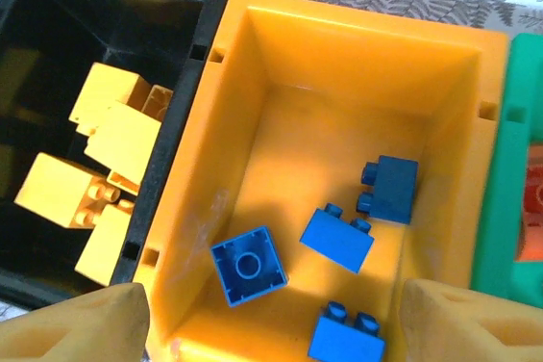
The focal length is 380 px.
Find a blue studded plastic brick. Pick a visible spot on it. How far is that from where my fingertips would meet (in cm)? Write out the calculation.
Where the fingertips would meet: pixel (274, 298), depth ≈ 9.3 cm
Blue studded plastic brick: pixel (354, 349), depth ≈ 16.9 cm
Forward = object depth − fingertip depth = 16.9 − 9.3 = 7.6 cm
Right of the fingertips ≈ 3.7 cm
Down from the fingertips ≈ 5.2 cm
Straight-line distance = √(forward² + right² + down²) = √(7.6² + 3.7² + 5.2²) = 9.9 cm
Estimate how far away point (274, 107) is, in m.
0.234
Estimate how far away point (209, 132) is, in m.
0.161
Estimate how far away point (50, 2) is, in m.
0.208
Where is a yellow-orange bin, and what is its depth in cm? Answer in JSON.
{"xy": [315, 89], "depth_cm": 22.7}
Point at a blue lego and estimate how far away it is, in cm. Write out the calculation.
Location: (249, 266)
Opposite edges: (236, 237), (260, 296)
Span in pixels = √((260 − 236)² + (296 − 237)²) = 64 px
True span ≈ 3.2 cm
Distance = focal length × true span / span in pixels = 380 × 3.2 / 64 = 19.0 cm
